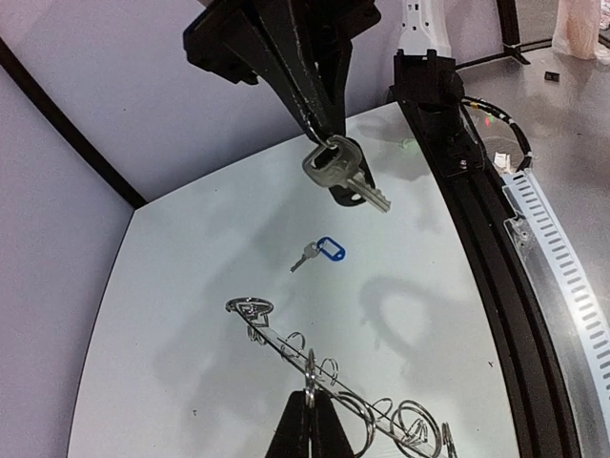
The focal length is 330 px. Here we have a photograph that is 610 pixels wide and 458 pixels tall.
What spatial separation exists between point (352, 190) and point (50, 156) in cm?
77.3

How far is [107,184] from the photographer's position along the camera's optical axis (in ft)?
2.505

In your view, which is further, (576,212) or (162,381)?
(162,381)

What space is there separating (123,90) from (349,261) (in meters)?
0.608

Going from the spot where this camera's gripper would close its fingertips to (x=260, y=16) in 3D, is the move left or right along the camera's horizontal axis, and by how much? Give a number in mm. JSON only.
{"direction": "left", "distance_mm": 21}

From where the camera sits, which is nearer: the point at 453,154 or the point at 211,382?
the point at 211,382

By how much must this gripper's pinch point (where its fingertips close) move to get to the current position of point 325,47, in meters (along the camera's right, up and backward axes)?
(0.011, 0.152, -0.064)

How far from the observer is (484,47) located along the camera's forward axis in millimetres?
541

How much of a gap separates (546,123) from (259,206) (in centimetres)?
50.6

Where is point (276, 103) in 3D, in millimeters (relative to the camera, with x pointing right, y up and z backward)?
(-50, 273, -668)

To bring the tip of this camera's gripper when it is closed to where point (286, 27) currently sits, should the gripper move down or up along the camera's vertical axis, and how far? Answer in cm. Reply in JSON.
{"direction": "up", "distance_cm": 14.6}

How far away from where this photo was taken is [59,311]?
1.787 ft

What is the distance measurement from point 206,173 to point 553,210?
29.39 inches

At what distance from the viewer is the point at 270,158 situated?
0.649 m

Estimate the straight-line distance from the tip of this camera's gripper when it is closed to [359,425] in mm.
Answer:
244

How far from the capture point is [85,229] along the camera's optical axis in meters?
0.669

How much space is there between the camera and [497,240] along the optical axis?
341mm

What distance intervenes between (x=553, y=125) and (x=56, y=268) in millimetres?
966

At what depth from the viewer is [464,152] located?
428 mm

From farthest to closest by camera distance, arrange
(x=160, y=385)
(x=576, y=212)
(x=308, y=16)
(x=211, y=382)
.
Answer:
(x=160, y=385)
(x=211, y=382)
(x=576, y=212)
(x=308, y=16)

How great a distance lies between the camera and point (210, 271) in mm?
525

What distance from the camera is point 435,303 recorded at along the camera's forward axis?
0.331 metres

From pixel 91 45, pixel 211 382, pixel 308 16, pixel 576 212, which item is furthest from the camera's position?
pixel 91 45

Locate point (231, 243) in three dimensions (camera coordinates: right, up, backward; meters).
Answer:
(-0.116, -0.022, -0.542)

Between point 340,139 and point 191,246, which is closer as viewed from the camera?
point 340,139

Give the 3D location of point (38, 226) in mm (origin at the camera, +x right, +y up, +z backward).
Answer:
(-559, 9, -544)

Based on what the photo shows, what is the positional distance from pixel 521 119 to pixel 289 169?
42.0 centimetres
